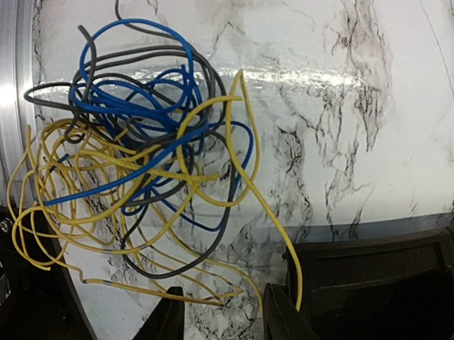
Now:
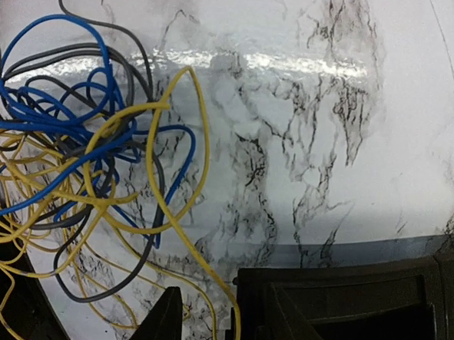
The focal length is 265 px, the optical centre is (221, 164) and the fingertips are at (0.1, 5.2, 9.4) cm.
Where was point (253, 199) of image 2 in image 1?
[292, 185]
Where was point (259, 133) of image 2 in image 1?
[296, 126]
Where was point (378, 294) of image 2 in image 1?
[404, 260]
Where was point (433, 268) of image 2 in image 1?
[447, 236]
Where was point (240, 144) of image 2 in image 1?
[282, 136]
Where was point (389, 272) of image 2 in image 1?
[413, 240]
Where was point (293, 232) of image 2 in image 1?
[325, 214]
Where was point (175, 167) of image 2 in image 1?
[225, 158]
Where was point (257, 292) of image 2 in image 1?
[308, 261]
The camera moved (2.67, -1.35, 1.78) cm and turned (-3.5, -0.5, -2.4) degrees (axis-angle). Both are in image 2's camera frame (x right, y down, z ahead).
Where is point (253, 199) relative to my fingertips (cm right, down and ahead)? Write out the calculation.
Match in image 1: (292, 185)
Lens distortion: small
With the camera's turn undone = (292, 185) rotated by (3.5, 0.5, 2.4) degrees = (294, 172)
Shift in x = 294 - 253 = 41 px
Pixels from centre = 294 - 221 = 73 px
Depth = (focal length * move right - pixels from centre * move ahead) / shift = (265 * 2.67 - 73 * 1.78) / 41 = (707.55 - 129.94) / 41 = 577.61 / 41 = 14.1 cm
Right of the camera = (x - centre x) * depth / focal length = (253 - 221) * 14.1 / 265 = 1.7 cm
Down from the camera = (y - centre y) * depth / focal length = (199 - 164) * 14.1 / 265 = 1.9 cm
From the fingertips = (right, down, depth) - fingertips = (1.7, 1.9, 14.1) - (0.1, 5.2, 9.4) = (1.6, -3.3, 4.7) cm
Would closing now pinch that exact spot? no
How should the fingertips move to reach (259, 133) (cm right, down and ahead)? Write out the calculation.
Match in image 1: (296, 126)
Lens distortion: too large to triangulate
Depth by eye ~ 12.3 cm
Right of the camera = (x - centre x) * depth / focal length = (259 - 221) * 12.3 / 265 = 1.8 cm
Down from the camera = (y - centre y) * depth / focal length = (133 - 164) * 12.3 / 265 = -1.4 cm
From the fingertips = (right, down, depth) - fingertips = (1.8, -1.4, 12.3) - (0.1, 5.2, 9.4) = (1.7, -6.6, 2.9) cm
Would closing now pinch that exact spot? no
